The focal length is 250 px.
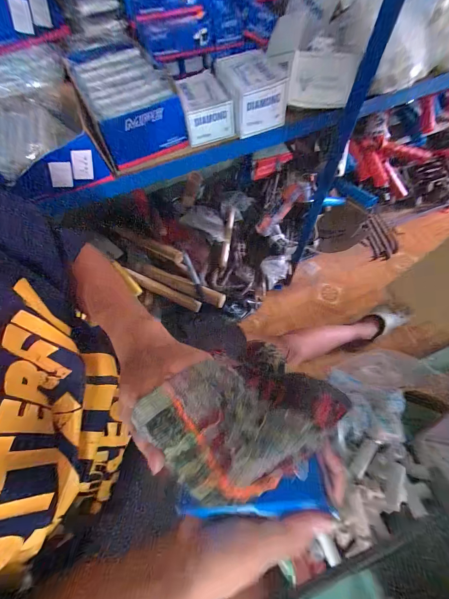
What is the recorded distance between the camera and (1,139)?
399 millimetres

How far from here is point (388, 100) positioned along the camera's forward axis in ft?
1.83

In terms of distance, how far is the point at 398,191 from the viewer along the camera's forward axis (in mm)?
940

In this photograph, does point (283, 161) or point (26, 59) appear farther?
point (283, 161)

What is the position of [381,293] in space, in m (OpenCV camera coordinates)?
(0.680, -0.025, 1.083)

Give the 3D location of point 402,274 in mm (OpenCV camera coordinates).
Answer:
(788, -113, 1102)

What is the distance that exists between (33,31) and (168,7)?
0.25 m

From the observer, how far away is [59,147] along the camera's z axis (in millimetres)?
376

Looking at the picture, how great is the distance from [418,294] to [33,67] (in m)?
1.41

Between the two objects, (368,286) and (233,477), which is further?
(368,286)

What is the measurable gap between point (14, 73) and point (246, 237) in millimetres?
687

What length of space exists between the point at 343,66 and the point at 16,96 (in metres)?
0.56

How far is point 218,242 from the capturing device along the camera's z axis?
2.944 ft

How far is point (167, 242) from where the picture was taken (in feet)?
2.99

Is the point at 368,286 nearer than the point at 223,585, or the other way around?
the point at 223,585

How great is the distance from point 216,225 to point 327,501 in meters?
0.84

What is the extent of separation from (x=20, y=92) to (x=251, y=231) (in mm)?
684

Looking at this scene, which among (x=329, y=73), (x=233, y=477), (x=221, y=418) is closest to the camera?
(x=233, y=477)

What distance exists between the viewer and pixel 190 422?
0.19m

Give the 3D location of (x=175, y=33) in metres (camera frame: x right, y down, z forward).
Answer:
(-0.090, -0.488, 0.465)

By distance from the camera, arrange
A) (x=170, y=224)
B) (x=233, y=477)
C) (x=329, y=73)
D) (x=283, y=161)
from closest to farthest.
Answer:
(x=233, y=477) < (x=329, y=73) < (x=170, y=224) < (x=283, y=161)

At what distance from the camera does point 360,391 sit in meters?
0.55

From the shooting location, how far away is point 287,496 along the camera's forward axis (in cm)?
16.0
